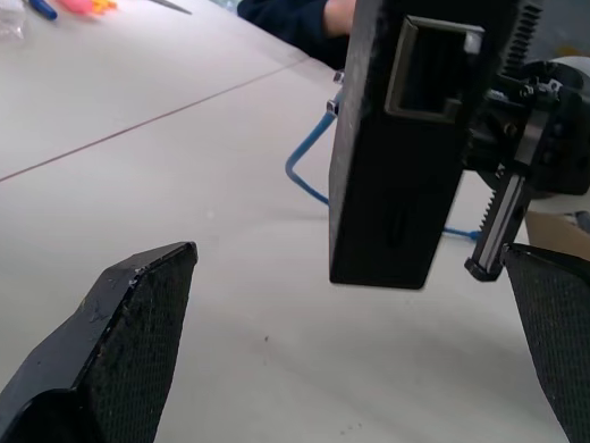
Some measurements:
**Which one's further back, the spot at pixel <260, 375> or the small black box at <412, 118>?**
That would be the spot at pixel <260, 375>.

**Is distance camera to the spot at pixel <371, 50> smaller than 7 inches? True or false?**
true

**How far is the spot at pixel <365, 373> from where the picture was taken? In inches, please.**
Estimated at 9.6 inches.

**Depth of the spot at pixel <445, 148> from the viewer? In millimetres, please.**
93 millimetres.

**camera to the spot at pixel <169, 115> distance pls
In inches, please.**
I'd estimate 14.7 inches.

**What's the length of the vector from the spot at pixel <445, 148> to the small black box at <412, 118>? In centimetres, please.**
Straight line: 1.0 centimetres.

